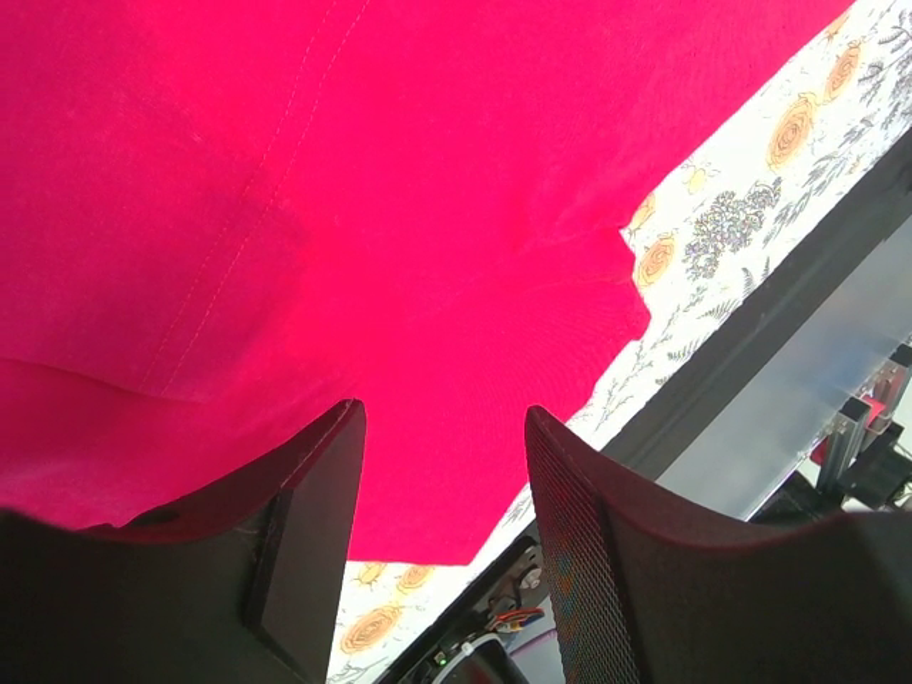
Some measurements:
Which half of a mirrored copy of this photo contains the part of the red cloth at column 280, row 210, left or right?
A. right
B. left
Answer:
A
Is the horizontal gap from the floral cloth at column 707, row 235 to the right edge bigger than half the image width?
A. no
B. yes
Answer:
A
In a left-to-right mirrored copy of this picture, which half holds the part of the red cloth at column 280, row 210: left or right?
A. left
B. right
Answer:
B
